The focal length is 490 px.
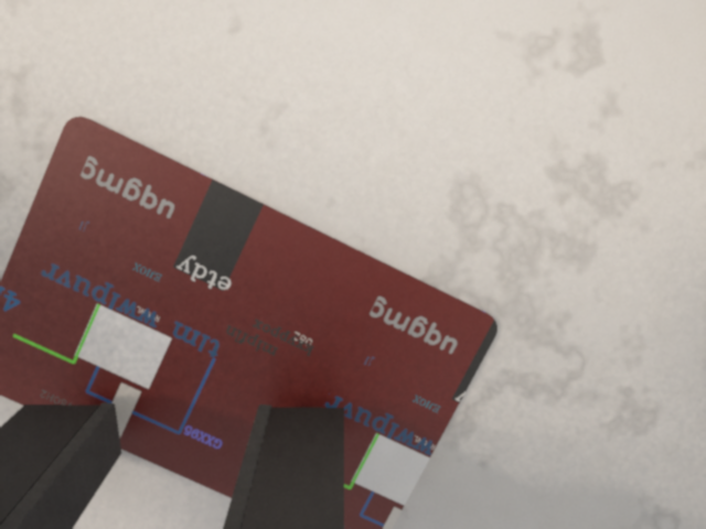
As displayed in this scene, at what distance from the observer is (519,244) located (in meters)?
0.090

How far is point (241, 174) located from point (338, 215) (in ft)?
0.062

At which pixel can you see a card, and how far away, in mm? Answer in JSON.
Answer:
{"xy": [224, 323], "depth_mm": 90}

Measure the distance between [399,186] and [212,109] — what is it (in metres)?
0.036

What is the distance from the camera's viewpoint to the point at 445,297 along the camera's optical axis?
0.296ft

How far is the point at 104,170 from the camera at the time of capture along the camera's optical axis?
0.285ft

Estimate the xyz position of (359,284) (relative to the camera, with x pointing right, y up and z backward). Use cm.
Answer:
(0.1, -0.4, -9.0)

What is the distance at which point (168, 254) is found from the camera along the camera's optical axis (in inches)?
3.49

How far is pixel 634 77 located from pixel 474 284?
46 mm

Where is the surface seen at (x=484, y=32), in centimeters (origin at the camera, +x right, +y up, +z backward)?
(2.3, 4.0, -8.5)

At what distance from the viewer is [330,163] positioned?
88mm

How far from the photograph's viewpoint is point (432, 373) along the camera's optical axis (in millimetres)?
92

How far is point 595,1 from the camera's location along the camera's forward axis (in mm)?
85

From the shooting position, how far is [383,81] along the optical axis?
0.283ft
